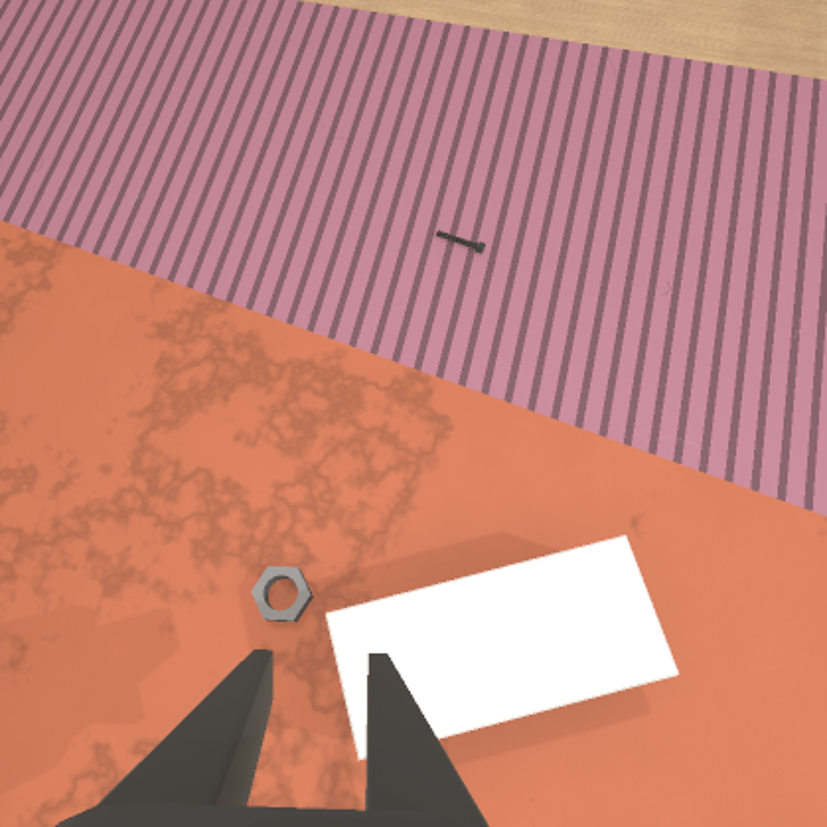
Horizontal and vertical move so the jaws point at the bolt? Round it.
right 2 in; up 5 in

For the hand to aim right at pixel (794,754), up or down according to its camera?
down

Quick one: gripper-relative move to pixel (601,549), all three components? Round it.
right 3 in; up 0 in; forward 2 in

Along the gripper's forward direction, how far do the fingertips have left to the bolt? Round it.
around 7 in

